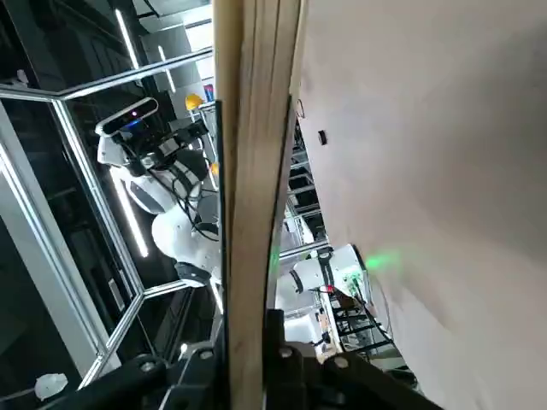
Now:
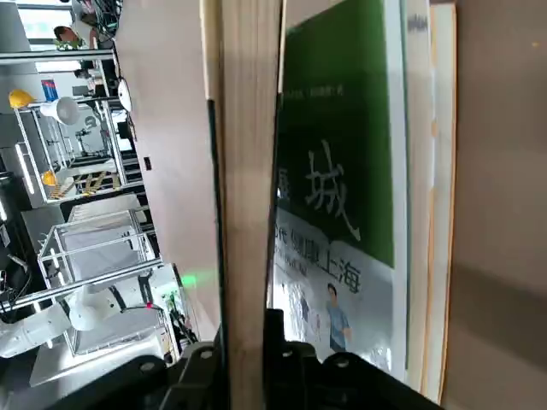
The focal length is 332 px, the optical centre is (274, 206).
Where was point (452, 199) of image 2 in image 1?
out of view
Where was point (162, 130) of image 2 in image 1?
[359, 87]
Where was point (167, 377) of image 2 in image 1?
on the gripper
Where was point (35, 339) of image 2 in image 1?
hidden
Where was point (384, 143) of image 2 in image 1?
out of view
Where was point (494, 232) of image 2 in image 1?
out of view
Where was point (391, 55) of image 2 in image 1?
out of view
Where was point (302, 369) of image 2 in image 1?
on the gripper
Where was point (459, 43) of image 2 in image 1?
out of view
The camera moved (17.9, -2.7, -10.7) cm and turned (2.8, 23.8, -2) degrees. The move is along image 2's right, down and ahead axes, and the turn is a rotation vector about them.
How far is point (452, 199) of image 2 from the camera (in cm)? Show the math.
In image 1: out of view, so can't triangulate
Depth ≈ 16.0 cm
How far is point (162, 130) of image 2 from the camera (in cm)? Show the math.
In image 1: (359, 87)
Lens distortion: small
Without the rotation = (359, 87) rotated by (-2.8, -23.8, 2) degrees = (222, 108)
Shift in x = 222 − 162 = 60 px
Pixels from centre = 222 − 274 = -52 px
Depth = (focal length × move right − pixels from centre × move ahead) / shift = (332 × 17.9 − (-52) × (-10.7)) / 60 = (5942.8 − 556.4) / 60 = 5386.4 / 60 = 89.8 cm
